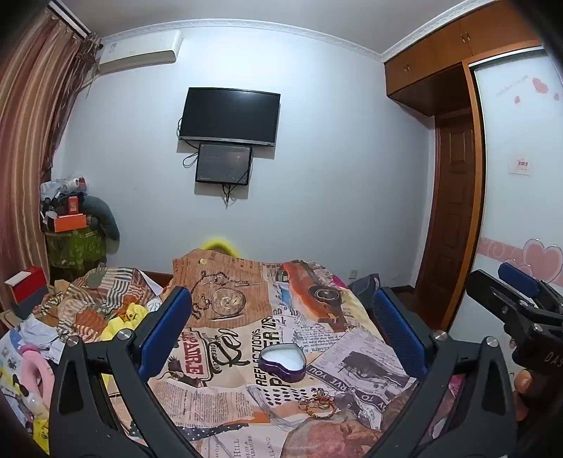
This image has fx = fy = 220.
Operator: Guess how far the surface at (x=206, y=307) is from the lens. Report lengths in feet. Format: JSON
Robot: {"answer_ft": 2.3}
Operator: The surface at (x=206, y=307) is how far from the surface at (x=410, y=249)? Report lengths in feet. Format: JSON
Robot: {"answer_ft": 7.0}
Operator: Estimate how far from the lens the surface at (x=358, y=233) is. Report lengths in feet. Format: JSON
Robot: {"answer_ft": 6.1}
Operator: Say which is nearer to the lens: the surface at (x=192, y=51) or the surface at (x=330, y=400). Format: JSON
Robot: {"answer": "surface at (x=330, y=400)"}
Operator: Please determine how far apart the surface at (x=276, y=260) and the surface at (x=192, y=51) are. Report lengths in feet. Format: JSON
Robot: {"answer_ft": 6.5}
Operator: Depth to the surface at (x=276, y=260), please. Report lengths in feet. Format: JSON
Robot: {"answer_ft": 5.7}
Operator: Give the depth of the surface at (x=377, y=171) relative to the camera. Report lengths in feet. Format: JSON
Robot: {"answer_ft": 5.8}
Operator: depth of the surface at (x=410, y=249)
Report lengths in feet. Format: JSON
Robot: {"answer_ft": 6.6}
